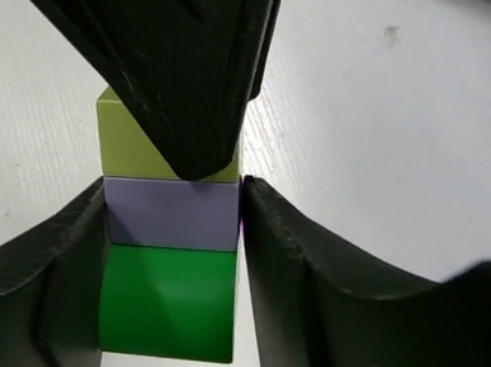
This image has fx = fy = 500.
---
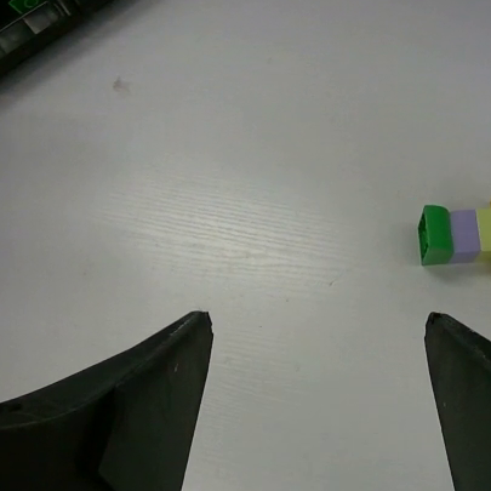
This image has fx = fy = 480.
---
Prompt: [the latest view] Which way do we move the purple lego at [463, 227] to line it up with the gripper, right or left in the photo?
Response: left

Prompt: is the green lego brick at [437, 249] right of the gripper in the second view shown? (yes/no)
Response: yes

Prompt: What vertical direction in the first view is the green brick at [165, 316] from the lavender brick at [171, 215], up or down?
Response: down

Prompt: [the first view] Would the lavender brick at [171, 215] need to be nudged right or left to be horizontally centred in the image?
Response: right

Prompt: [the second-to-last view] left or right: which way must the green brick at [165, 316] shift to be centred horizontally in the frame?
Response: right

